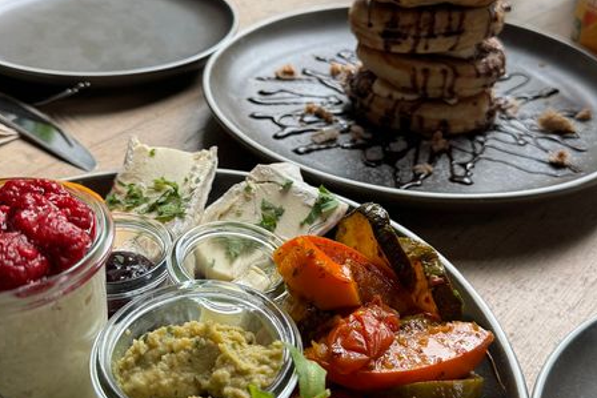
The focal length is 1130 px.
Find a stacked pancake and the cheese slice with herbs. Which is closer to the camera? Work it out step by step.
Stacked pancake: pixel (428, 27), depth ≈ 63.4 cm
Cheese slice with herbs: pixel (279, 202), depth ≈ 53.9 cm
Compare the depths: 53.9 < 63.4
Closer to the camera: cheese slice with herbs
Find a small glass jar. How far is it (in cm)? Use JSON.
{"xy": [176, 314], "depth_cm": 47.6}
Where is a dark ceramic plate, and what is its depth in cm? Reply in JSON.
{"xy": [396, 153], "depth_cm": 64.4}
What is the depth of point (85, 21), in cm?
77.1
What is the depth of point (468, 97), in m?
0.662
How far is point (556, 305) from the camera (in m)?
0.542
